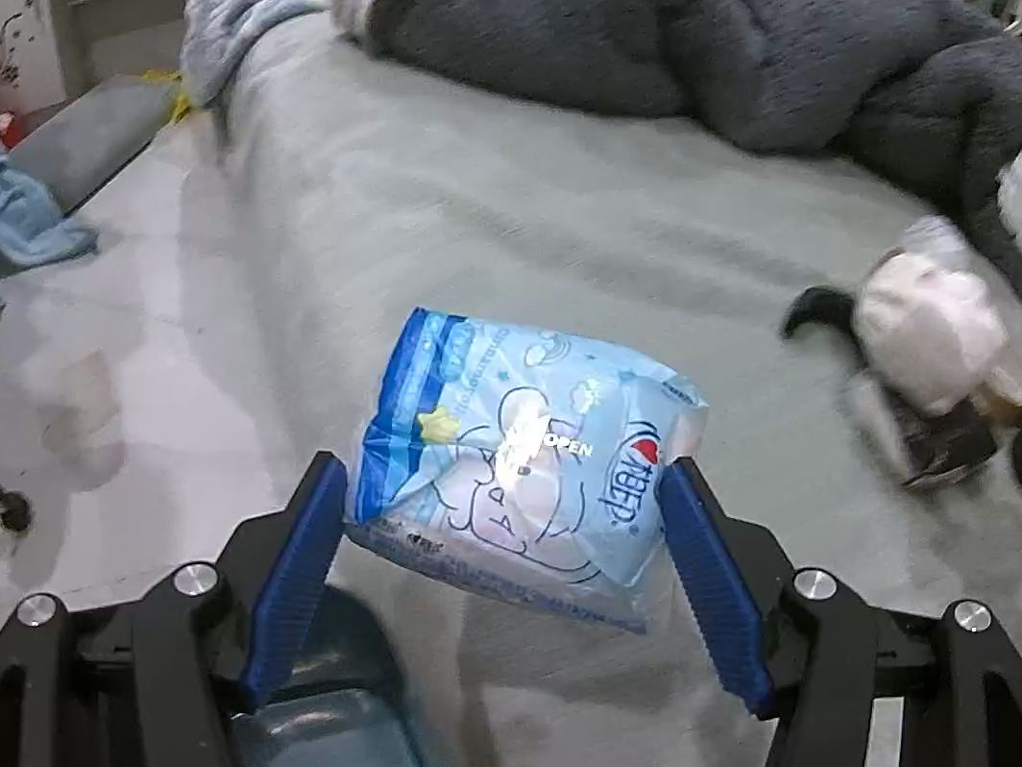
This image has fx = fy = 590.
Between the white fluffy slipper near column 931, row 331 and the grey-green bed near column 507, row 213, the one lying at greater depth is the grey-green bed.
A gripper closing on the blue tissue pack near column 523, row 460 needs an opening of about 62 mm.
